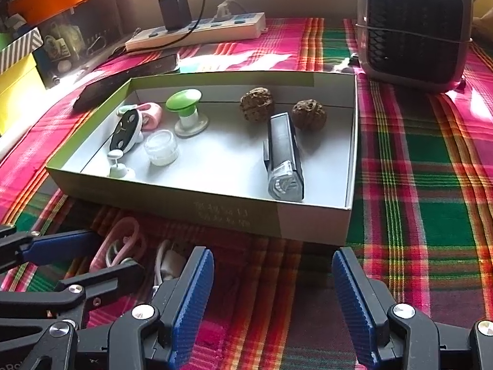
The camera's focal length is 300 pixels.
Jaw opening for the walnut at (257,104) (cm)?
approx. 2.8 cm
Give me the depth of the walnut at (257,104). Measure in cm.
approx. 24.0 cm
